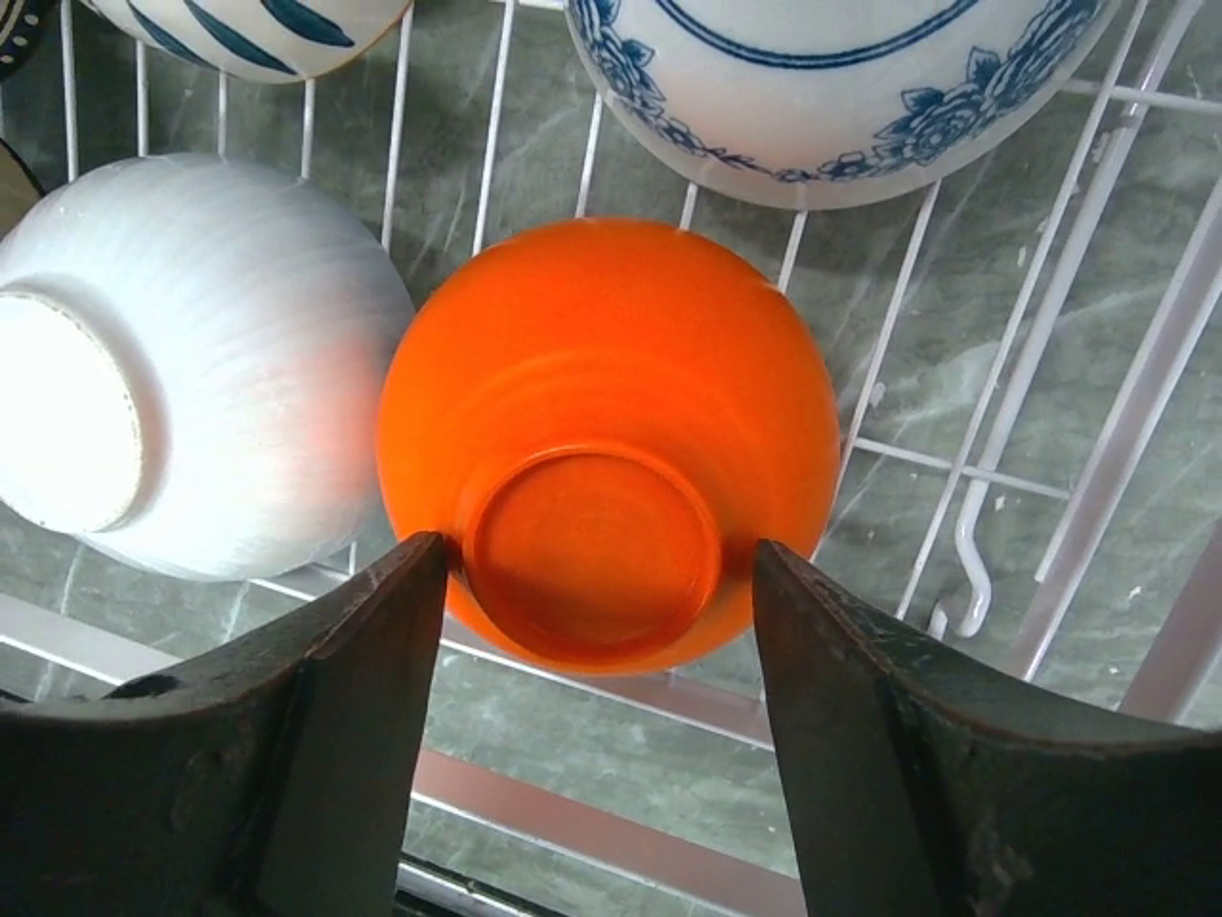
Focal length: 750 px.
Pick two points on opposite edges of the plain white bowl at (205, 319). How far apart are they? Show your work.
Real size ≈ 10.2 cm
Edge pixels: (206, 157), (206, 577)
Size in the image = 577 − 157 = 420 px
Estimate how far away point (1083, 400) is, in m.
0.207
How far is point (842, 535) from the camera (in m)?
0.236
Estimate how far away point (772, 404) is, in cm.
14.7
